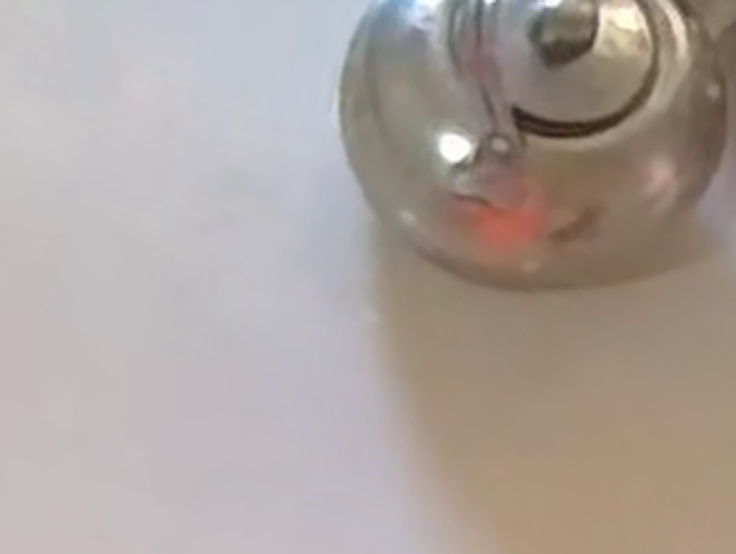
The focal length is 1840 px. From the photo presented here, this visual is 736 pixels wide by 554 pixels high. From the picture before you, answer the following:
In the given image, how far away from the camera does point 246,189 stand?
1009 millimetres

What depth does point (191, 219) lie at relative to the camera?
967mm

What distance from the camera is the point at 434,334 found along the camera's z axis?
27.71 inches

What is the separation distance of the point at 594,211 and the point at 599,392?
70 mm

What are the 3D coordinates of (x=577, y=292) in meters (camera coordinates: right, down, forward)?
(0.080, 0.006, 0.719)

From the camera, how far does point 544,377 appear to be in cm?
71.4

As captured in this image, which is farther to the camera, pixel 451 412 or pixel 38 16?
pixel 38 16

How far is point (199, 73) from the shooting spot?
97.2cm

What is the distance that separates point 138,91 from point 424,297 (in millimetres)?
289

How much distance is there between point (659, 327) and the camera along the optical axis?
0.725m

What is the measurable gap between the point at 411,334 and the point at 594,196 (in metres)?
0.085

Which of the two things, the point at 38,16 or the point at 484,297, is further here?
the point at 38,16

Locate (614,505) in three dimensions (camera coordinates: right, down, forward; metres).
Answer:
(0.093, 0.087, 0.709)

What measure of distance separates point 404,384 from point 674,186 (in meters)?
0.125

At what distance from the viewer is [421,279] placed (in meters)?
0.705

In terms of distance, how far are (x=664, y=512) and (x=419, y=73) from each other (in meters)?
0.190

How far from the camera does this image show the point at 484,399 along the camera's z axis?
70.7 cm

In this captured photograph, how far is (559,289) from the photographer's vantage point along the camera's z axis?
0.716m

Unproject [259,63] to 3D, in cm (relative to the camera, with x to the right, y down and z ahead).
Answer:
(-6.0, -11.7, 100.7)

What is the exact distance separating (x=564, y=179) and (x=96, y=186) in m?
0.317
